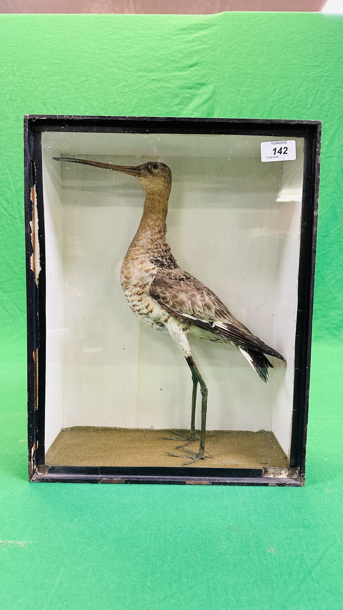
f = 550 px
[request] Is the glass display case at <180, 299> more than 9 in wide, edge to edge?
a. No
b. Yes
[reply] b
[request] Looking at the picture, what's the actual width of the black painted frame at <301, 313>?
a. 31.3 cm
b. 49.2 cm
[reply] a
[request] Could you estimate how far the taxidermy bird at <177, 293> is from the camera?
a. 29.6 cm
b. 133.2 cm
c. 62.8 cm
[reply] c
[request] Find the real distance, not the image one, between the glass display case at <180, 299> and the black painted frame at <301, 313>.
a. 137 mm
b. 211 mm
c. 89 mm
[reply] a
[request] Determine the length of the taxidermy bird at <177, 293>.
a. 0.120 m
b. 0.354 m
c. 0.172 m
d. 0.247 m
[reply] b
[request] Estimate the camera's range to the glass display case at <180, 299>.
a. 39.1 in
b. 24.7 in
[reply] b
